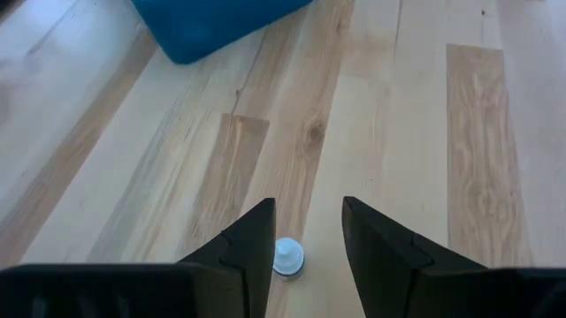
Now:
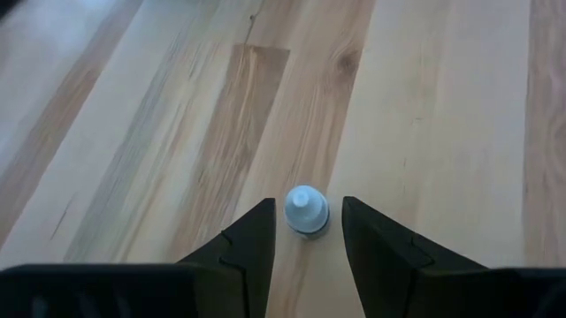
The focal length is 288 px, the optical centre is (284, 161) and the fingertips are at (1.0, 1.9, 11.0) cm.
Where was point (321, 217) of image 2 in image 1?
[298, 262]
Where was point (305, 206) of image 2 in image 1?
[286, 254]
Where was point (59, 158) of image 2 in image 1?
[60, 210]
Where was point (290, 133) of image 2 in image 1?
[270, 191]
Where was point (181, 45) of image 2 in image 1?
[177, 111]
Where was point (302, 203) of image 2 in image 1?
[285, 251]
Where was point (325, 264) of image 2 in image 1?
[303, 298]
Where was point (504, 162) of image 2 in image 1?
[434, 214]
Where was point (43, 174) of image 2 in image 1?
[44, 224]
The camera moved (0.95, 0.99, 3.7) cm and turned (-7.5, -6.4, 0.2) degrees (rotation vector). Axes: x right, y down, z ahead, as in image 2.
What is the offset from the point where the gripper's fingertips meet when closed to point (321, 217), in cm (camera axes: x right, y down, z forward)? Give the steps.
Same point in image 1: (298, 262)
Lens distortion: small
Corrected for the turn = (298, 262) rotated by (7.5, 6.4, -0.2) degrees = (330, 222)
Shift in x = 330 − 321 = 9 px, too small to triangulate
Estimated depth ≈ 12.6 cm
Right of the camera = (x − centre x) × depth / focal length = (321 − 284) × 12.6 / 288 = 1.6 cm
Down from the camera = (y − centre y) × depth / focal length = (217 − 161) × 12.6 / 288 = 2.5 cm
Offset = (right, down, depth) − fingertips = (1.6, 2.5, 12.6) − (1.0, 1.9, 11.0) = (0.6, 0.6, 1.6) cm
Between the fingers? maybe
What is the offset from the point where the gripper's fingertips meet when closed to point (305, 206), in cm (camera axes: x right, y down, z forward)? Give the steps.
Same point in image 1: (286, 254)
Lens distortion: small
Corrected for the turn = (286, 254) rotated by (7.5, 6.4, -0.2) degrees = (318, 214)
Shift in x = 318 − 305 = 13 px
Pixels from centre = 318 − 284 = 34 px
Depth = (focal length × move right − pixels from centre × move ahead) / shift = (288 × 0.95 − 34 × 3.7) / 13 = (273.6 − 125.8) / 13 = 147.8 / 13 = 11.4 cm
Right of the camera = (x − centre x) × depth / focal length = (305 − 284) × 11.4 / 288 = 0.8 cm
Down from the camera = (y − centre y) × depth / focal length = (206 − 161) × 11.4 / 288 = 1.8 cm
Offset = (right, down, depth) − fingertips = (0.8, 1.8, 11.4) − (1.0, 1.9, 11.0) = (-0.2, -0.1, 0.4) cm
Between the fingers? yes
